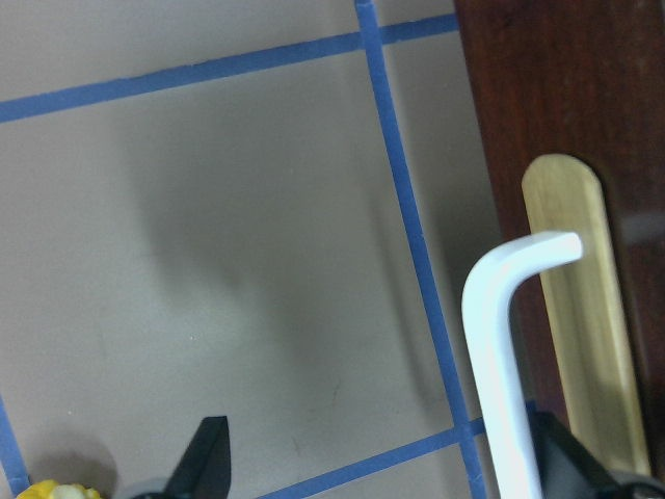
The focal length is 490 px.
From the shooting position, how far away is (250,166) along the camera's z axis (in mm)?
270

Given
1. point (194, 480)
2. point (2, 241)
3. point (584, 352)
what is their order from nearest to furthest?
1. point (194, 480)
2. point (584, 352)
3. point (2, 241)

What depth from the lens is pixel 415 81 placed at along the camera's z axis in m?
0.283

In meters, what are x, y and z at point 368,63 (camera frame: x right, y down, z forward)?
(0.015, -0.106, 0.277)

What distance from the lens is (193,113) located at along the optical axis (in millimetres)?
261

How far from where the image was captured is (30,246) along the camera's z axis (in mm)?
252

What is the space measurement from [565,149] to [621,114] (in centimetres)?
1.9

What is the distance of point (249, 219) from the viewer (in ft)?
0.896

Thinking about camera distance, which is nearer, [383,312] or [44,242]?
[44,242]

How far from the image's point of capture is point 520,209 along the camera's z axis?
6.60 inches

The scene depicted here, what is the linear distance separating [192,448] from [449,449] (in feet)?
0.761

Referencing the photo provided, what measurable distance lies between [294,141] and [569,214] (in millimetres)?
168

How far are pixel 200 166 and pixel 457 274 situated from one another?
0.165 metres

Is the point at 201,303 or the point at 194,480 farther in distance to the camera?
the point at 201,303

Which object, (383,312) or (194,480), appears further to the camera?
(383,312)

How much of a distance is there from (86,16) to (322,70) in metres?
0.123

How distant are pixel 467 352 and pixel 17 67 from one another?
295mm

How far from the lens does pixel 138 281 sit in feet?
0.869

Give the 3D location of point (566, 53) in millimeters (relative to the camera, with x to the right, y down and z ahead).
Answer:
(62, -54, 133)

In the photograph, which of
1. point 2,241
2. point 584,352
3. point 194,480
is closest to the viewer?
point 194,480

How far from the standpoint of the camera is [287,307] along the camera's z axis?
0.282m

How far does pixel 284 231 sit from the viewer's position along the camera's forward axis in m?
0.277

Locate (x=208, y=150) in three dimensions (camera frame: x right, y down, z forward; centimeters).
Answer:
(-7.2, -5.4, 26.5)
